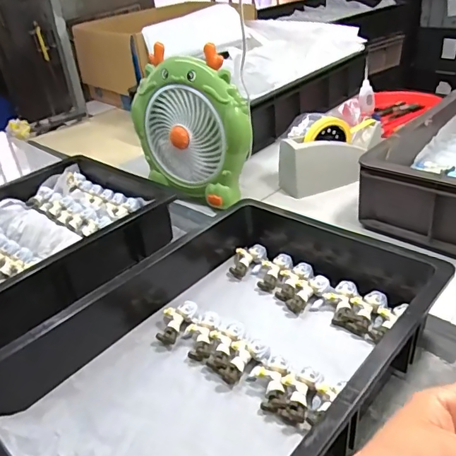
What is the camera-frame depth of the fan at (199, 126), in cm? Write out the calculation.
Edges: (209, 43), (209, 206)
Real size parallel to the image plane ≈ 29.3 cm
Apparent size = 206 - 43 = 163 px
Focal length ≈ 450 px
Distance = focal length * real size / apparent size = 450 * 29.3 / 163 = 80.9 cm
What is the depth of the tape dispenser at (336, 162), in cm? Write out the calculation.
Edges: (278, 167), (380, 137)
Real size parallel to the image plane ≈ 20.1 cm
Apparent size = sqrt((380 - 278)^2 + (167 - 137)^2) = 106 px
Distance = focal length * real size / apparent size = 450 * 20.1 / 106 = 85.3 cm
